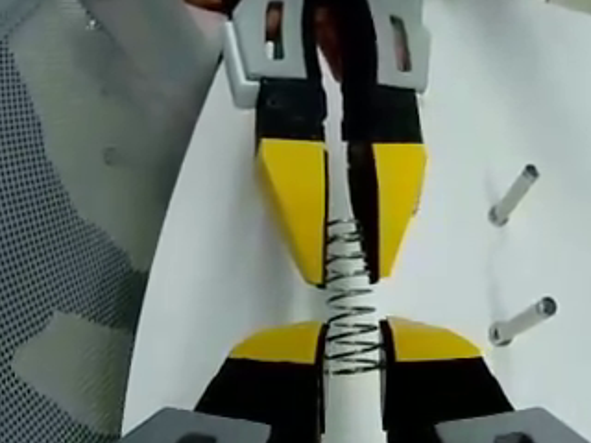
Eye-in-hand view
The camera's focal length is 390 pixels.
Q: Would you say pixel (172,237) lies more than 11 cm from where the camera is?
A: Yes.
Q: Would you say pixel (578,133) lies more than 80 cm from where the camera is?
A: No.
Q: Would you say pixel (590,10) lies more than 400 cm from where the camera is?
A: No.
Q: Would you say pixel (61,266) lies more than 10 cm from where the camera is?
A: Yes.
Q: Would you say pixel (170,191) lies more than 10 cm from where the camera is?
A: Yes.
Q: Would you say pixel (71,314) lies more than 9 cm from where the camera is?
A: Yes.
